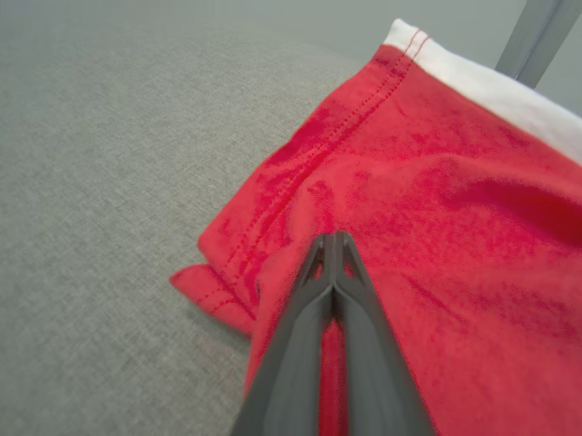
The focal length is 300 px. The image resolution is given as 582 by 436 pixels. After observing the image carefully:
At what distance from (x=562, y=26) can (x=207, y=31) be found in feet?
1.558

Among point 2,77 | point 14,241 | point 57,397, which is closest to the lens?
point 57,397

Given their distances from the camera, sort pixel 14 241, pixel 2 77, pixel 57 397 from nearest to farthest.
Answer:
pixel 57 397 < pixel 14 241 < pixel 2 77

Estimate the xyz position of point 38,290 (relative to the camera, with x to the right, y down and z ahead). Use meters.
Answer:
(-0.094, 0.027, 0.118)

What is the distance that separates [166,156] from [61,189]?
0.162 ft

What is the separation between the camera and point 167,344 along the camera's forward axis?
10.5 cm

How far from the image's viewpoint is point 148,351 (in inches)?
4.07

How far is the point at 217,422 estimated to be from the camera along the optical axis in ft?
0.305

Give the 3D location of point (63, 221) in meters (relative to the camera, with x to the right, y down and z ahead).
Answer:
(-0.099, 0.001, 0.138)

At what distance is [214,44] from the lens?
266 mm

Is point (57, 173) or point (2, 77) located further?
point (2, 77)

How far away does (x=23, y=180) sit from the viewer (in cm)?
15.5

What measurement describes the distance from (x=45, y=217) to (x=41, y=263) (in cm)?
2.5

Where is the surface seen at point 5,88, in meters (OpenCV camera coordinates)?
(-0.196, -0.089, 0.214)

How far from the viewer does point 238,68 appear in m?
0.237

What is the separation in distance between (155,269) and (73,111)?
0.452 ft

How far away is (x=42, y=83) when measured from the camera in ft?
0.711

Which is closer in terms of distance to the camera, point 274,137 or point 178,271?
point 178,271

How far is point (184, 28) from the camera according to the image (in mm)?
292

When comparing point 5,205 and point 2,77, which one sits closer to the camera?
point 5,205

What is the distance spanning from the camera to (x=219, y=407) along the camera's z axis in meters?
0.095

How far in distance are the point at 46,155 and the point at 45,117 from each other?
4.0 centimetres

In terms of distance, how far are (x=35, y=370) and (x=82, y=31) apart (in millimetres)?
306
